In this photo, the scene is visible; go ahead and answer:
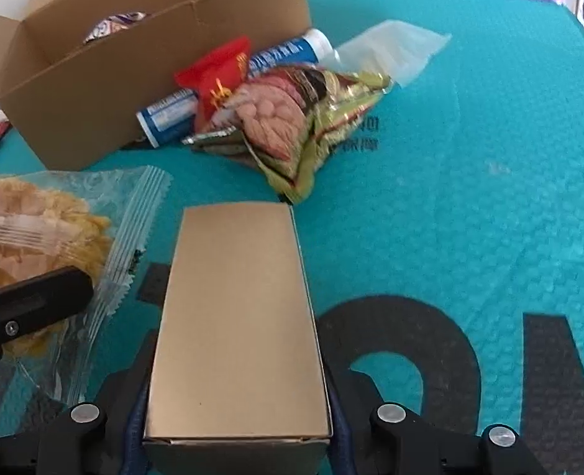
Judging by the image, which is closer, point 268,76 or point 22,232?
point 22,232

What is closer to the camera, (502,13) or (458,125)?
(458,125)

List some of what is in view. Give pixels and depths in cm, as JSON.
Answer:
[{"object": "gold box", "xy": [240, 313], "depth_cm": 10.6}]

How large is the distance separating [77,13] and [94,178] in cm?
33.1

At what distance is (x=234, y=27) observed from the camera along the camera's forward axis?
0.233 meters

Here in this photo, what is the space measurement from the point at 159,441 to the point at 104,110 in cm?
22.8

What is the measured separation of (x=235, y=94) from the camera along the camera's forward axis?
7.46 inches

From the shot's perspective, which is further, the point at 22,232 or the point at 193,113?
the point at 193,113

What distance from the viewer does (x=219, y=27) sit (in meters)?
0.226

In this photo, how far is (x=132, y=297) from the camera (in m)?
0.181

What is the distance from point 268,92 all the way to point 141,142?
0.125 meters

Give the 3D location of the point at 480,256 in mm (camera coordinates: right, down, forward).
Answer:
(89, 9, 165)

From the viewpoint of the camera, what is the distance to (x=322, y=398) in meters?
0.084

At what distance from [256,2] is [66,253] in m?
0.204

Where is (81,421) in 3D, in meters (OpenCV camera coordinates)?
(-0.044, 0.040, 0.066)

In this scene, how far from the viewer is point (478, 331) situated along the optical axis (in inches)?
5.72

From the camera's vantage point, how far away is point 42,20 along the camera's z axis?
1.037 ft

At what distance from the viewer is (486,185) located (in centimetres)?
18.7
